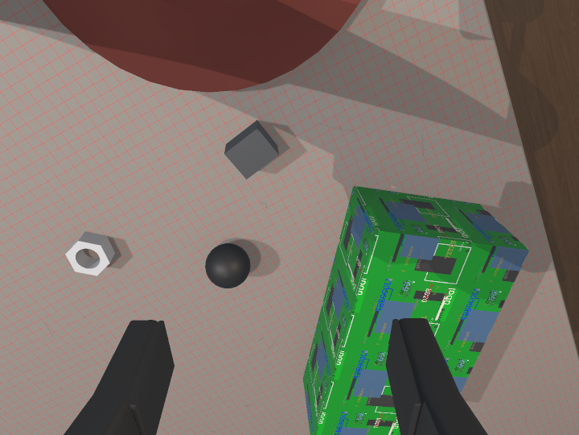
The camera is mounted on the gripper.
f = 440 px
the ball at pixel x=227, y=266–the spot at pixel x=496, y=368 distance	342 mm
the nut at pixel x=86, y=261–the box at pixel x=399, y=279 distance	271 mm
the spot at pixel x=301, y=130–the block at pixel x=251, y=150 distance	49 mm
